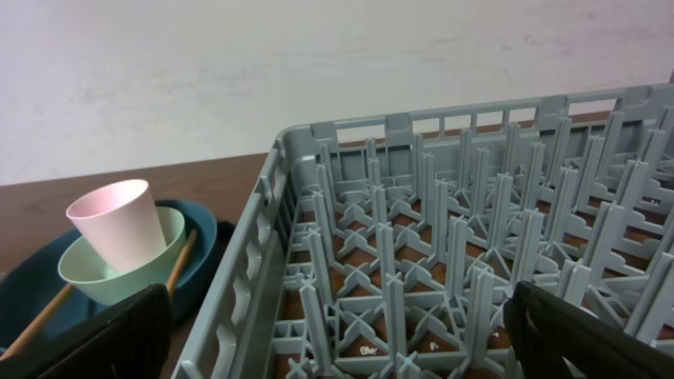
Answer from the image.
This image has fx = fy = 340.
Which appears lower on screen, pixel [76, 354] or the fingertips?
pixel [76, 354]

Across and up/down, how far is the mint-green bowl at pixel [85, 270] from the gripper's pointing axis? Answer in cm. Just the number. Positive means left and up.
[24.9, -14.3]

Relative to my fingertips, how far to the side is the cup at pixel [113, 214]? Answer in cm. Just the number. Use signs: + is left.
20.4

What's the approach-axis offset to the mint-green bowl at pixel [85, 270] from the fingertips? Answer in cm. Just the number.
19.9

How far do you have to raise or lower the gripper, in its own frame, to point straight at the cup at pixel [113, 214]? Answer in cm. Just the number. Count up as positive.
-8.0

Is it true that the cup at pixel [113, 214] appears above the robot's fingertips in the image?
yes

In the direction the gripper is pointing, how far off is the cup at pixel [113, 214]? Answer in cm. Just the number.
20.0

